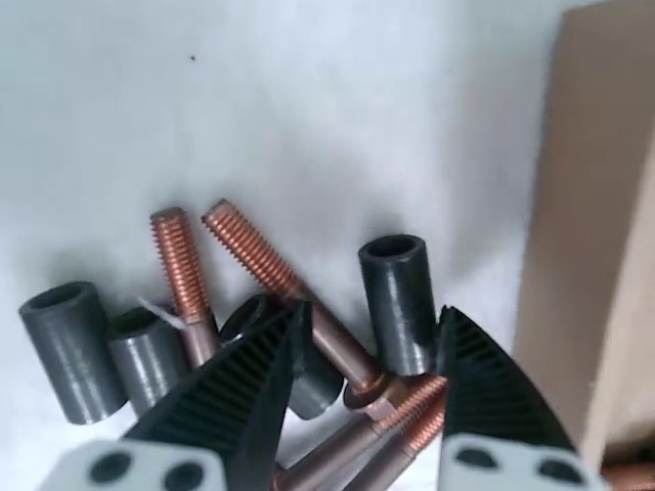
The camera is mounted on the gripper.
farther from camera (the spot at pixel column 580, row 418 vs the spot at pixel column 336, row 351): spot at pixel column 336, row 351
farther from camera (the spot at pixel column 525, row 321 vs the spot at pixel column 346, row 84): spot at pixel column 525, row 321
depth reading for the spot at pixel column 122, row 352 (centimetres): 12
